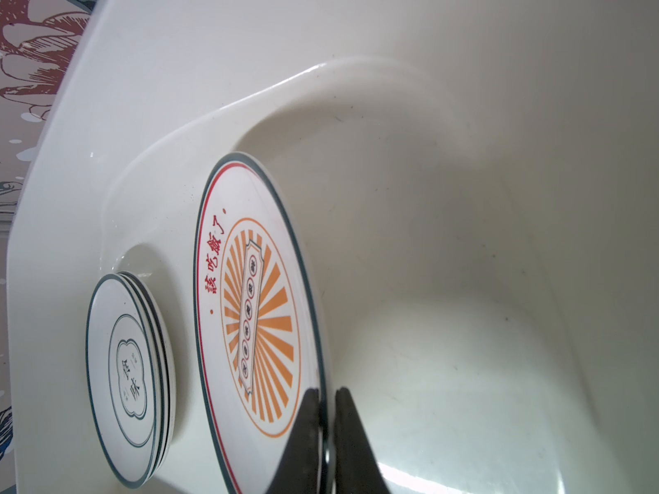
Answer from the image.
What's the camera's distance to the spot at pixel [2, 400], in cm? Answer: I'd estimate 51.6 cm.
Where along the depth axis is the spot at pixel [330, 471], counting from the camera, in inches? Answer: Maybe 3.2 in.
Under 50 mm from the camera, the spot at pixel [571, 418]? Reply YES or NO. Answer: NO
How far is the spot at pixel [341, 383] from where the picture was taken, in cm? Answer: 14.6 cm or so.
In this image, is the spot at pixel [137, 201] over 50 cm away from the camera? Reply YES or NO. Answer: NO
